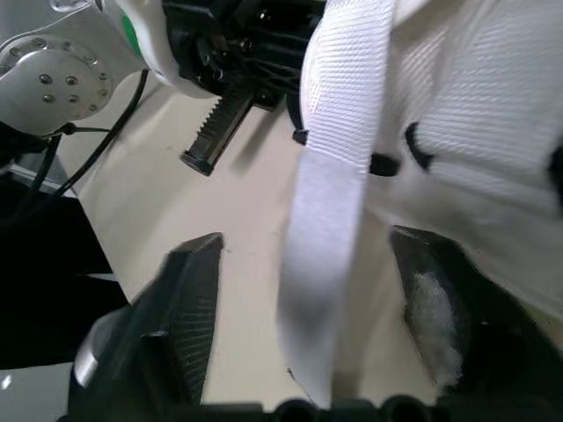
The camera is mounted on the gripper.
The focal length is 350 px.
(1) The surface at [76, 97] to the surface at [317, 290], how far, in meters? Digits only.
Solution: 0.173
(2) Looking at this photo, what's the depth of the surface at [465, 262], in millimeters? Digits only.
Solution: 75
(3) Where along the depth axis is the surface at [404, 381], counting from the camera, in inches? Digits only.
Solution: 4.1
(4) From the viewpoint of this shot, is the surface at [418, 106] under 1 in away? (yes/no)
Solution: no
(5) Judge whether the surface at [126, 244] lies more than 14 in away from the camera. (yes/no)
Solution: no
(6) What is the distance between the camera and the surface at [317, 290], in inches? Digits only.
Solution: 3.8
